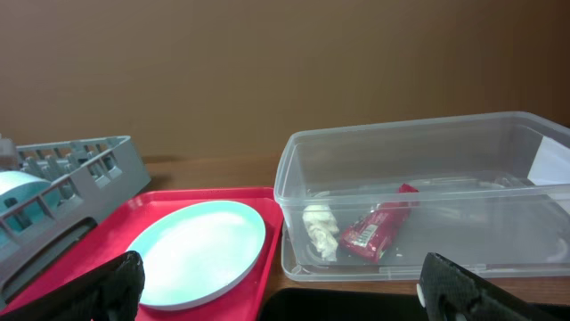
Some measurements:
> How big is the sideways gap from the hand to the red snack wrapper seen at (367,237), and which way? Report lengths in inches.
right: 3.3 inches
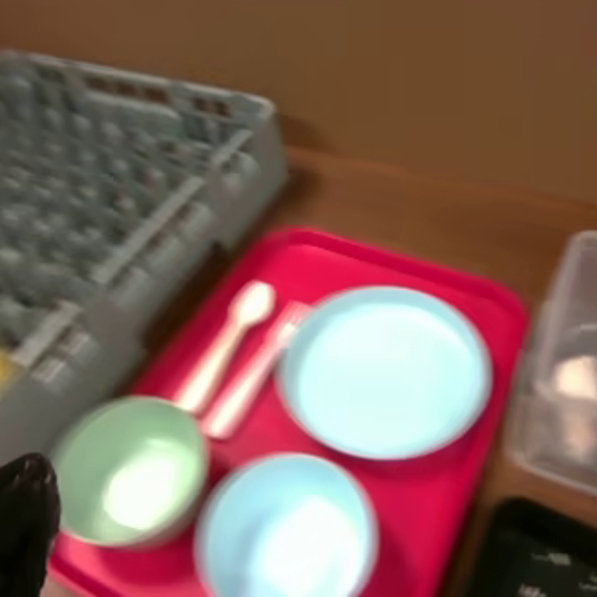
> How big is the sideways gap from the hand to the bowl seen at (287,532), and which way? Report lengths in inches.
left: 1.7 inches
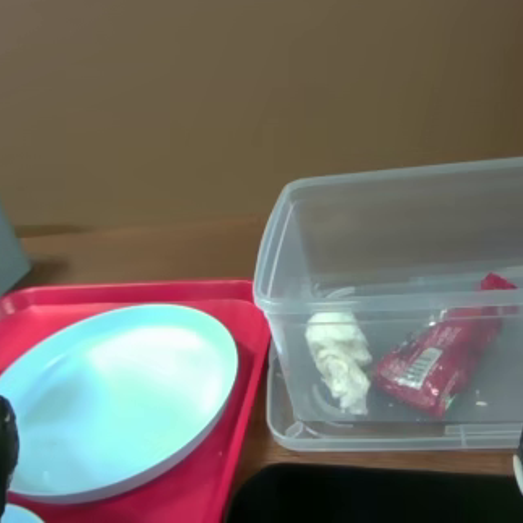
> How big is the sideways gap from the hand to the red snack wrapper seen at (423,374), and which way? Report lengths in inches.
right: 3.3 inches
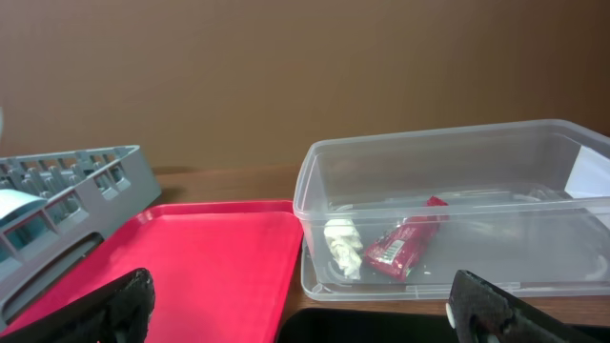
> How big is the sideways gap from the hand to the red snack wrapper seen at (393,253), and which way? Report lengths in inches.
right: 3.3 inches
